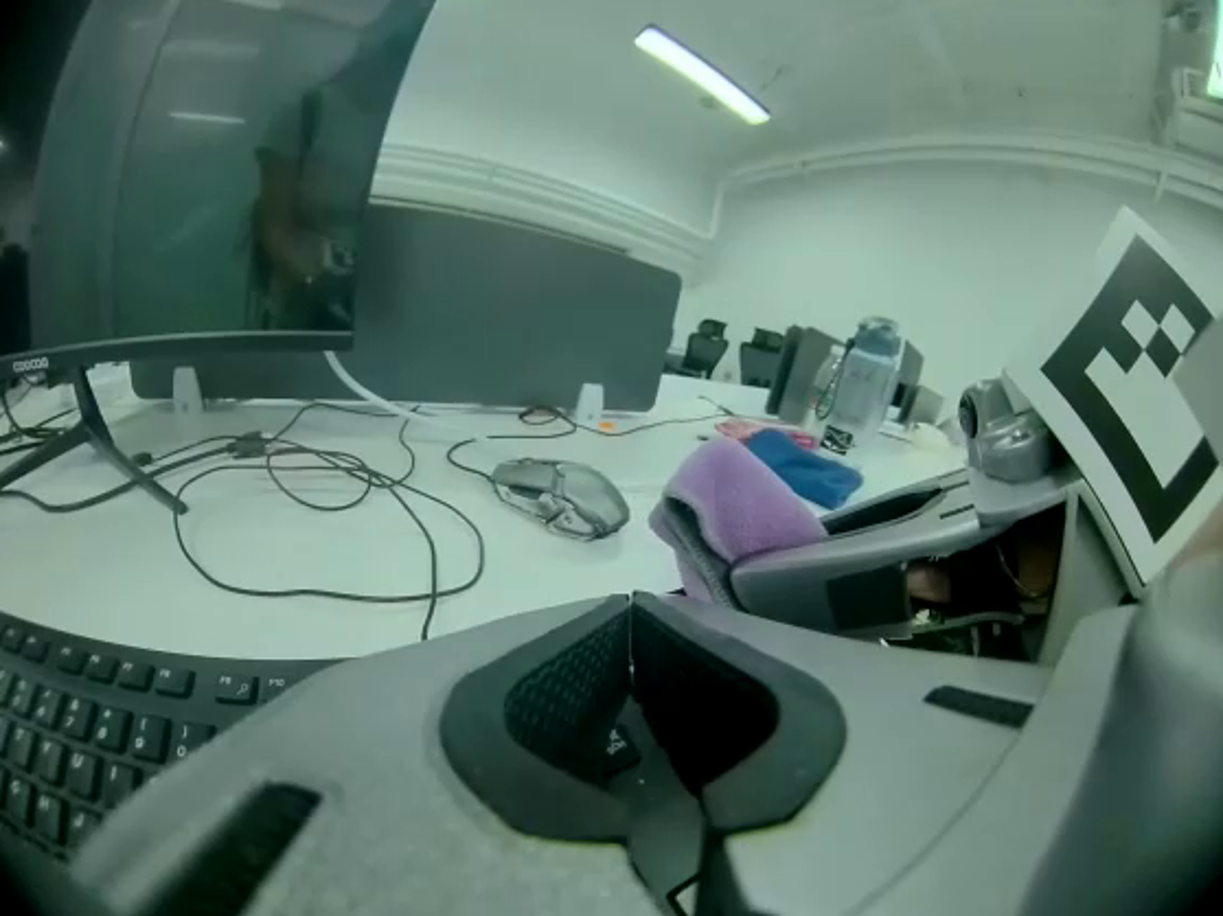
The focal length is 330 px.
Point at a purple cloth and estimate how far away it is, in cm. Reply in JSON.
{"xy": [724, 502], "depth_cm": 13.6}
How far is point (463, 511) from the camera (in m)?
0.231
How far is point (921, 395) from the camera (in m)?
1.354
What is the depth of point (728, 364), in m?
3.437
